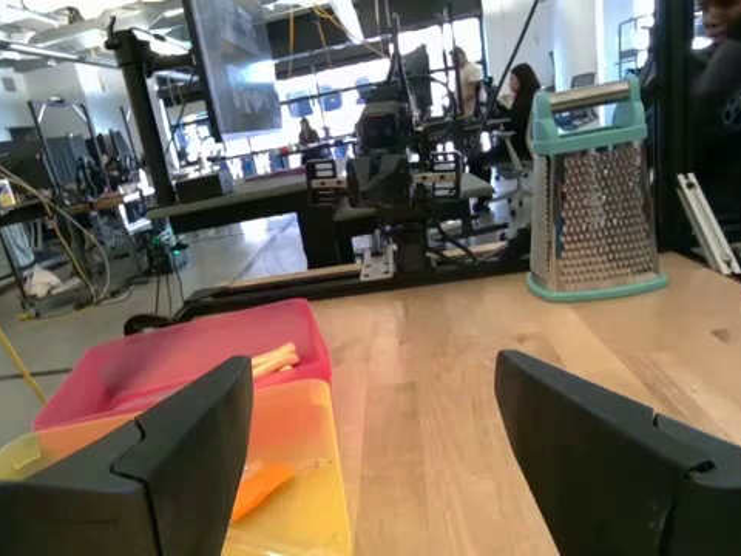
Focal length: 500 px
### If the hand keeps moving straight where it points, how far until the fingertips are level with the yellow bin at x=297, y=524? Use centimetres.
around 17 cm

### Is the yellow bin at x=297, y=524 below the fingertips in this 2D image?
yes

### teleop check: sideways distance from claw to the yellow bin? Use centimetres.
3 cm to the left

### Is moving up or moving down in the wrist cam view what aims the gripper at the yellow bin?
down

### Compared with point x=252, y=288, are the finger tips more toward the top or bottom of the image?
bottom

